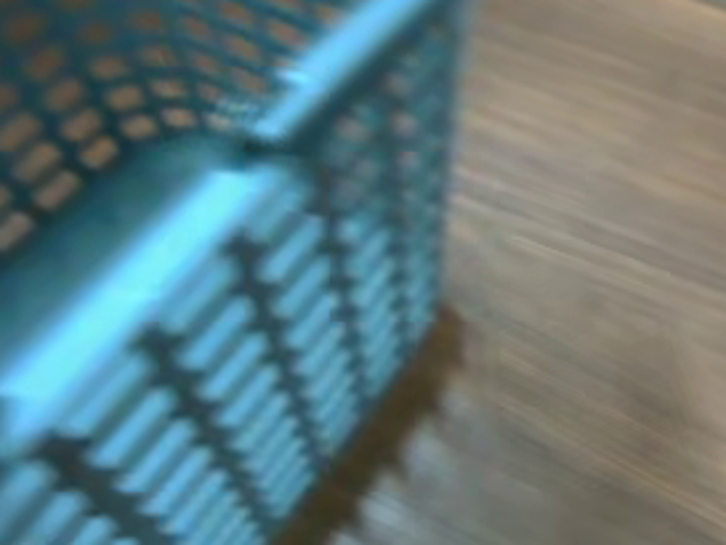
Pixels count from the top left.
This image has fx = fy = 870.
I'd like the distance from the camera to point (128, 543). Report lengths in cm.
28.5 cm
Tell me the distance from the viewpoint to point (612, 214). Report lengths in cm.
53.7 cm
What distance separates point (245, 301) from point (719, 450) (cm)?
29.2 cm
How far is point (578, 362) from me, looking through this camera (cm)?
47.9 cm
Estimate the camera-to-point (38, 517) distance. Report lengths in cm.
23.4 cm
